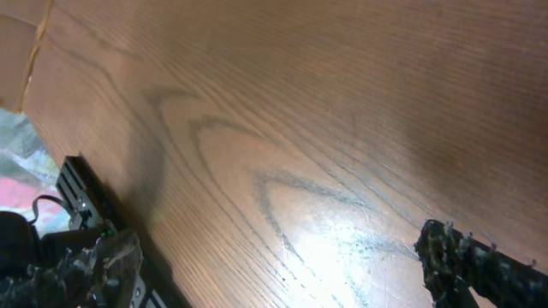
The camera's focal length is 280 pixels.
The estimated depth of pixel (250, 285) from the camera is 0.26 metres.
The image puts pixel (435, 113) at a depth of 0.19 metres.
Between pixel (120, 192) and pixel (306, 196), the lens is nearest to pixel (306, 196).
